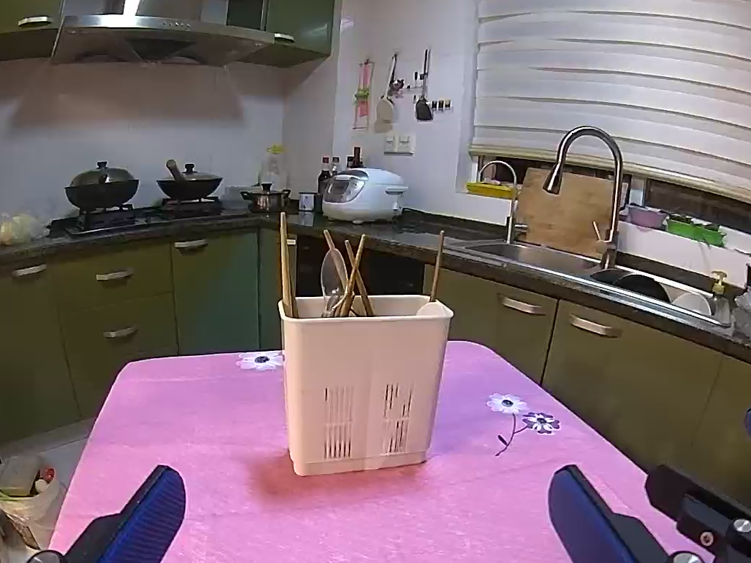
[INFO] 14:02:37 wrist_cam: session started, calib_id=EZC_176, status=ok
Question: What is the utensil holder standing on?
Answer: Table with a pink floral cloth

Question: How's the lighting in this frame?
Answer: Indoor light, a bit dim

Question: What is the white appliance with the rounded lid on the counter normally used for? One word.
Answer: Cooking

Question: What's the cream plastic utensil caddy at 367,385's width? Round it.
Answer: 0.14 m

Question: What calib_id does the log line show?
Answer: The calib_id in the log line is EZC_176.

